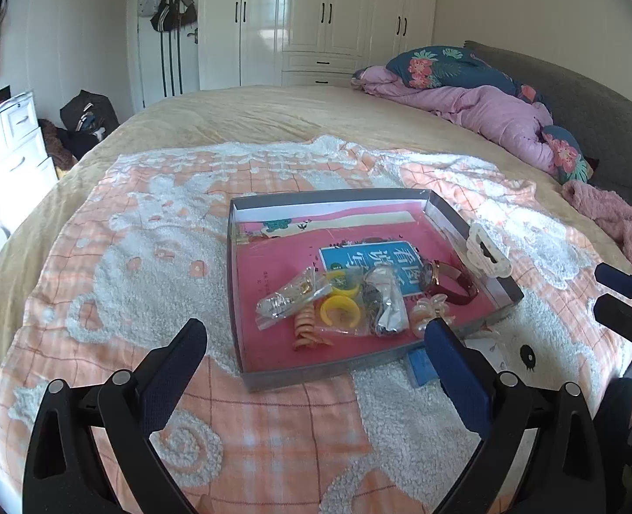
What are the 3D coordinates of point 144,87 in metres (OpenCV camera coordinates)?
(-2.047, -1.996, 2.243)

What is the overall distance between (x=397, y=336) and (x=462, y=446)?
123 millimetres

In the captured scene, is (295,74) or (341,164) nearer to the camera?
(341,164)

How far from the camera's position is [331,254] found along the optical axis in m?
0.31

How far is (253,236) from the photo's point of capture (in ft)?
1.07

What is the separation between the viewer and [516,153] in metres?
0.82

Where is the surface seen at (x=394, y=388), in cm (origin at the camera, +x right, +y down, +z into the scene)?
(6.7, 11.2, 20.3)

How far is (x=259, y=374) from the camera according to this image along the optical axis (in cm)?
17.1

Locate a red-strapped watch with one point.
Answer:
(445,283)

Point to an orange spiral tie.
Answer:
[306, 333]

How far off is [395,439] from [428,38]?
328.1 centimetres

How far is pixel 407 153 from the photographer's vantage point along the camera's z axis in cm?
59.7

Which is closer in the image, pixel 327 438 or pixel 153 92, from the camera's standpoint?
pixel 327 438

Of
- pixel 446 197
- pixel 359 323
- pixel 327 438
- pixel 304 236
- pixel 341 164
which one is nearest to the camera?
pixel 327 438

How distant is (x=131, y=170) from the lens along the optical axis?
44.1 centimetres

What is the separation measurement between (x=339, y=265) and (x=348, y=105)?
3.317 ft

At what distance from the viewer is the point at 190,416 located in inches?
6.44

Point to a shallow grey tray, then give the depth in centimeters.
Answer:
(288, 374), 17.9 centimeters

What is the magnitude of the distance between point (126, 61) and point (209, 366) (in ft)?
11.55

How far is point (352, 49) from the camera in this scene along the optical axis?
6.700 ft
